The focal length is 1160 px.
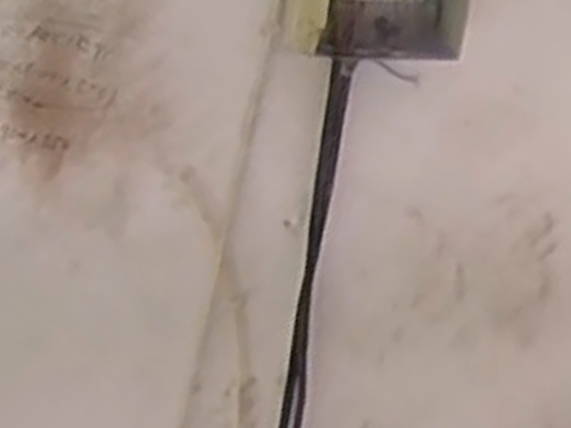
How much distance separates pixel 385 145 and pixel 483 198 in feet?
0.610

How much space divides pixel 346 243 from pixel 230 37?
0.977 feet

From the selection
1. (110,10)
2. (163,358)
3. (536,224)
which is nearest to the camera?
(110,10)

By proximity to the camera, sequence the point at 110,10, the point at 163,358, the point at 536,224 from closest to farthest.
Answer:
the point at 110,10
the point at 163,358
the point at 536,224

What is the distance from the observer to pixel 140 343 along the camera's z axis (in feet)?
4.559

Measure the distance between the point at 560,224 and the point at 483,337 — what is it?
187mm

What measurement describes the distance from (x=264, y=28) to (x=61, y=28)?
0.815 ft

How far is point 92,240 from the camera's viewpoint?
4.323 feet

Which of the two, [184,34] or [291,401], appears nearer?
[184,34]

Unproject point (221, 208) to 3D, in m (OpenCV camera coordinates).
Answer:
(-0.076, -0.007, 1.373)

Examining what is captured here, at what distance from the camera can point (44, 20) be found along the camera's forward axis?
122.4 centimetres

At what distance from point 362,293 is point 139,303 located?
0.955 ft

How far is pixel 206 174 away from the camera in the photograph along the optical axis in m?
1.364

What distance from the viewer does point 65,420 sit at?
4.532ft

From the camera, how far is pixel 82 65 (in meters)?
1.260

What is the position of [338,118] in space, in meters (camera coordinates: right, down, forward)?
(0.063, -0.114, 1.379)

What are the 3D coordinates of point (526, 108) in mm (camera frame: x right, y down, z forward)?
(316, -139, 1542)

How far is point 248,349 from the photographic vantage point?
1.432m

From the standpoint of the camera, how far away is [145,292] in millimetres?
1370

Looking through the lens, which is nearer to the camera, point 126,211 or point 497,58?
point 126,211

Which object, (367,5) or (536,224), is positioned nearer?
(367,5)

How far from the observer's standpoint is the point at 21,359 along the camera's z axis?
52.27 inches

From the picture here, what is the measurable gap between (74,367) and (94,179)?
0.231 meters
